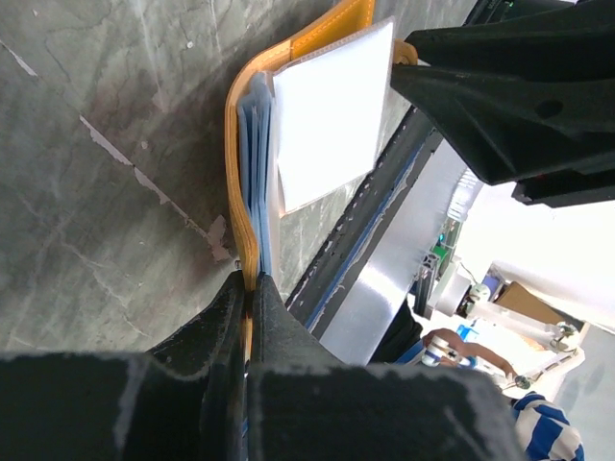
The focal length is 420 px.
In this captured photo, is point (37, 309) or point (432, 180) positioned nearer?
point (37, 309)

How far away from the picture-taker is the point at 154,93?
5.13 inches

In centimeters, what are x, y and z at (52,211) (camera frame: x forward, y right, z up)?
(11.6, -7.6, 0.6)

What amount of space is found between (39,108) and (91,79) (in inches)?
0.65

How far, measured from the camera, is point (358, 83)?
7.22 inches

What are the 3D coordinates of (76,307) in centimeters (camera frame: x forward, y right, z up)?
(14.0, -8.2, -2.7)

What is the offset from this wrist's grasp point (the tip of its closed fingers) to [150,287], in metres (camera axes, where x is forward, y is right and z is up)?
(0.022, -0.047, -0.006)

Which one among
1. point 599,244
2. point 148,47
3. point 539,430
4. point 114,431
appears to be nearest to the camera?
point 114,431

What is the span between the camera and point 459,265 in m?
1.109

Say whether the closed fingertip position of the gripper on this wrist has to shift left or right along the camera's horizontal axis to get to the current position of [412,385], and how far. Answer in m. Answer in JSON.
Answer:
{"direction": "right", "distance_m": 0.028}

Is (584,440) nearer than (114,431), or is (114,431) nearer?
(114,431)

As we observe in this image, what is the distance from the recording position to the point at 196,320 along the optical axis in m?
0.095

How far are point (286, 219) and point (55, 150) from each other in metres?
0.152

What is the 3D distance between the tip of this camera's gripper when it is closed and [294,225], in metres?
0.119

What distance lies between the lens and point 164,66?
129 millimetres

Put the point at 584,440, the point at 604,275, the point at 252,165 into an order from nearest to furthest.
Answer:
the point at 252,165 → the point at 604,275 → the point at 584,440

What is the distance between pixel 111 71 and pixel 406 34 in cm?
22.3

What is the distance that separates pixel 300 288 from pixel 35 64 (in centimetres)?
24.7

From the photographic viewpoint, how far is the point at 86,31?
0.104 meters

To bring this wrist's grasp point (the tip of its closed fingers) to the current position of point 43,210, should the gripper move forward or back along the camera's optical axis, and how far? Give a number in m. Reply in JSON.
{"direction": "back", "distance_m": 0.034}

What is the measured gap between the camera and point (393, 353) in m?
1.142

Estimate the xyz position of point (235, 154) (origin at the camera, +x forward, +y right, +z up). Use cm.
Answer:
(14.2, -2.5, 2.6)

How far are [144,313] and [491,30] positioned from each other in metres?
0.198

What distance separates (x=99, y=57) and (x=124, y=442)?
0.111m

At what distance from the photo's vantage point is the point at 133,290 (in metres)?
0.161

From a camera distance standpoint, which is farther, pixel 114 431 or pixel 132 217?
pixel 132 217

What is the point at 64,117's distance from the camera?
10.8 centimetres
